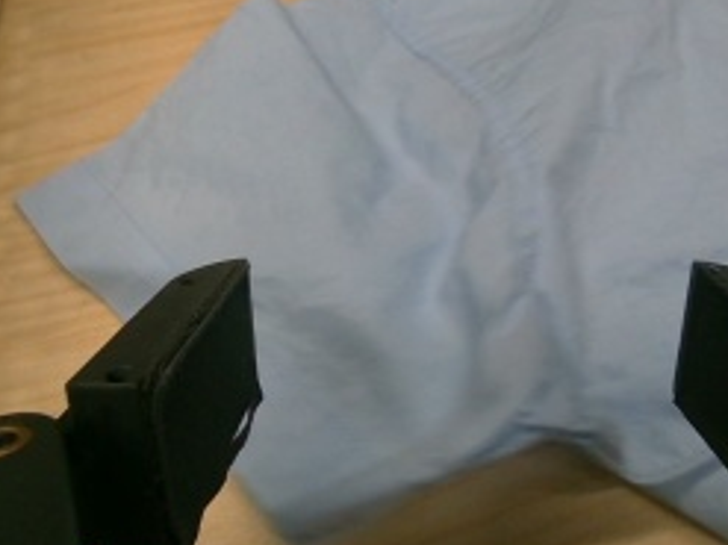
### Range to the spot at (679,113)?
18.0 cm

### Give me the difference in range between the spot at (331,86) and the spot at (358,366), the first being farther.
5.3 cm

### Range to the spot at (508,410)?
13.7 cm

